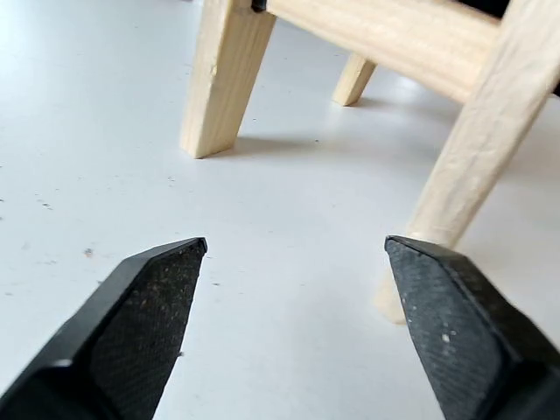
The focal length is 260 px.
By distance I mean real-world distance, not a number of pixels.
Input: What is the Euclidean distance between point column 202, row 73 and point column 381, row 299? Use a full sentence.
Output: The 3D distance between point column 202, row 73 and point column 381, row 299 comes to 0.157 m.
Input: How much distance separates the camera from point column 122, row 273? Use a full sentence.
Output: Point column 122, row 273 appears at a camera distance of 0.064 m.
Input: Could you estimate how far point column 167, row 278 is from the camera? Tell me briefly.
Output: The depth of point column 167, row 278 is 0.073 m.
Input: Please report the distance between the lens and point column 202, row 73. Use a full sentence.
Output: Looking through the camera, point column 202, row 73 is about 0.152 m away.
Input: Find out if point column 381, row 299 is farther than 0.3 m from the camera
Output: No
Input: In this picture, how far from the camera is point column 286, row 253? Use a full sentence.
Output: Point column 286, row 253 lies at roughly 0.141 m from the camera.
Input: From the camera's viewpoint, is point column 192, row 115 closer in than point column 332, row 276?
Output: No
